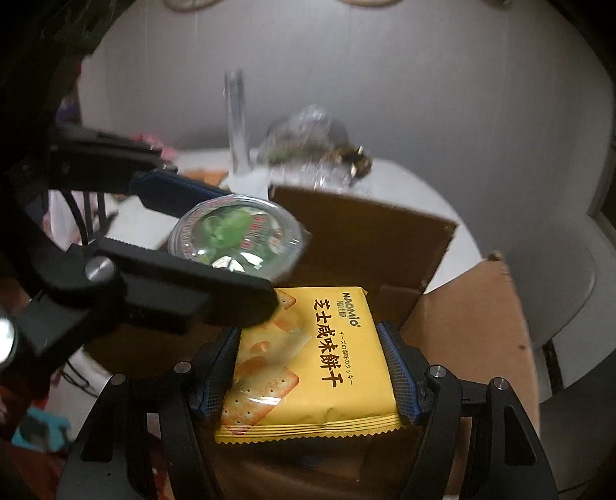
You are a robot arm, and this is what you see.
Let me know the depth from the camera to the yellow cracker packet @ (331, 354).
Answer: 4in
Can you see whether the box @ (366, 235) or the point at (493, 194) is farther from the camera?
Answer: The point at (493, 194)
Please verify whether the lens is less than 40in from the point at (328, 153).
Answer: Yes
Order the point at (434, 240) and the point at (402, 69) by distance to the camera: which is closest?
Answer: The point at (434, 240)
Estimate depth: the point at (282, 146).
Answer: 21in
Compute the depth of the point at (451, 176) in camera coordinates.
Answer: 42in
